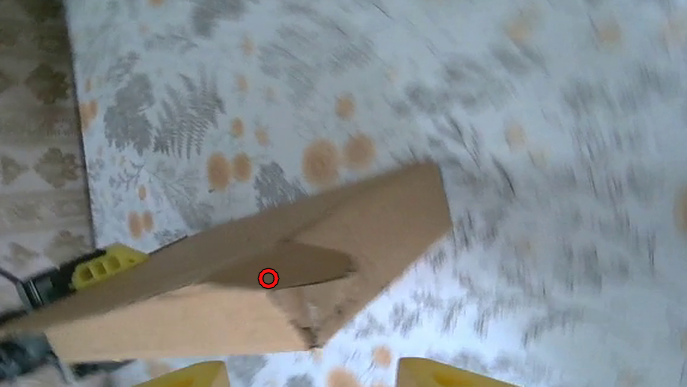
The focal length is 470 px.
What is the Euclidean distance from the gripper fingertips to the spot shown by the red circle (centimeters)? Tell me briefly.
Something like 8.8 cm.
